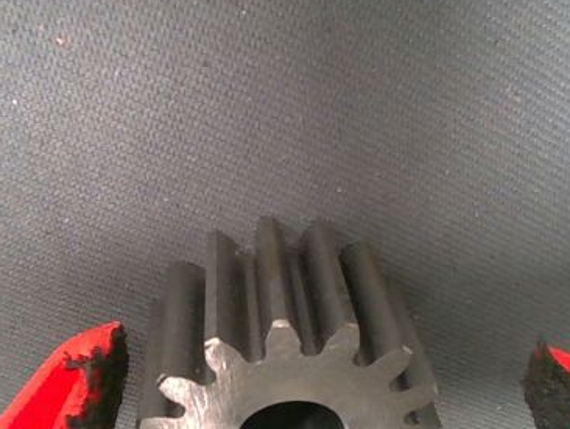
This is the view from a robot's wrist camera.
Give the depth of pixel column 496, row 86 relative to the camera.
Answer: 8.8 cm
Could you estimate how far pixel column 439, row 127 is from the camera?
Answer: 9.0 cm
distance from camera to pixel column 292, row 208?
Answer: 9.4 cm
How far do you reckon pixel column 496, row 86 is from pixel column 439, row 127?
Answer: 1.0 cm
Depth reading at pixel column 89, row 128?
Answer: 8.5 cm
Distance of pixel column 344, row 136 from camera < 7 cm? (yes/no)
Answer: no
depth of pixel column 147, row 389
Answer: 8.2 cm
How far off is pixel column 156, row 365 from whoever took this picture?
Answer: 8.4 cm
